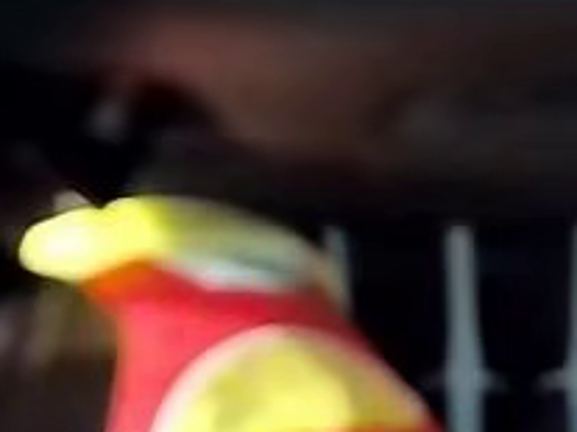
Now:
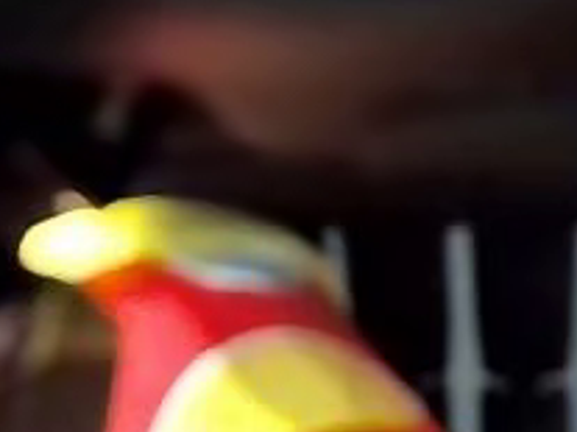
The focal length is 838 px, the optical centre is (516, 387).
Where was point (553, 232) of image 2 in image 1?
on the gripper
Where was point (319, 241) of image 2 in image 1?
on the gripper
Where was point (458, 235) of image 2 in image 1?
on the gripper
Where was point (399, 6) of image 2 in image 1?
on the gripper
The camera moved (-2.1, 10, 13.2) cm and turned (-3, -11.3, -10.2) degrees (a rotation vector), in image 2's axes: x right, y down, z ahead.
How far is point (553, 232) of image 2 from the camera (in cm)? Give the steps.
Match in image 1: it moves with the camera, so can't triangulate
Estimated depth ≈ 10.0 cm
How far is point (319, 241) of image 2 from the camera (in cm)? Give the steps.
Match in image 1: it moves with the camera, so can't triangulate
Estimated depth ≈ 8.2 cm
